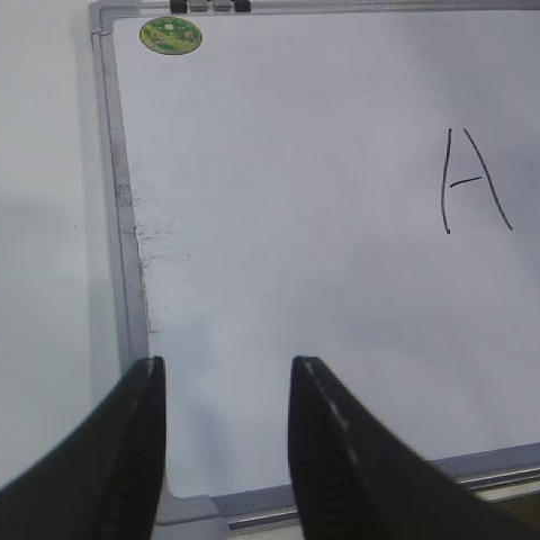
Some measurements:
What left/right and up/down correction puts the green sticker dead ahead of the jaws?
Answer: Slide 2.0 inches left and 3.1 inches up.
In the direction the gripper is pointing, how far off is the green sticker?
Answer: About 16.9 inches.
